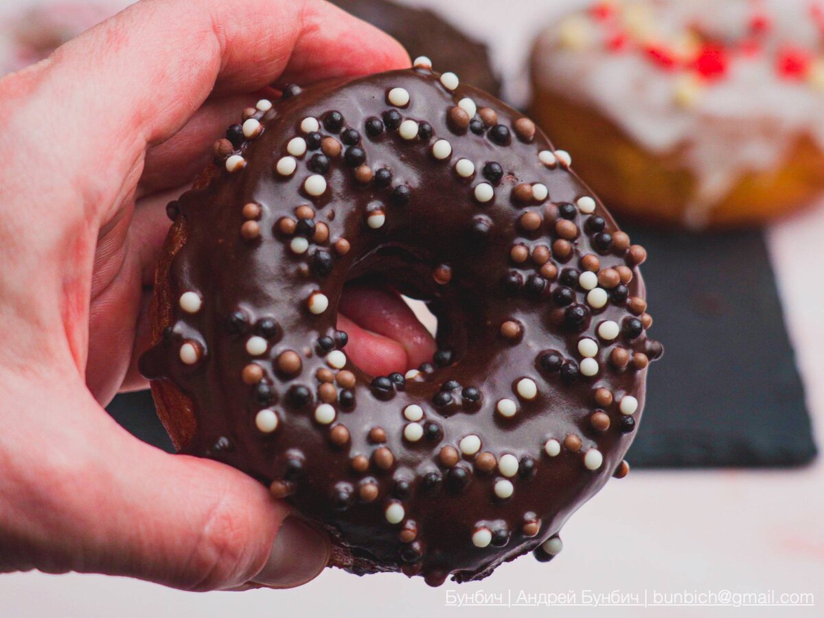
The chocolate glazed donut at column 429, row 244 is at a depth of 25 centimeters.
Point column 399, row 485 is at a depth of 23 centimeters.
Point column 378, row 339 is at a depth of 27 centimeters.
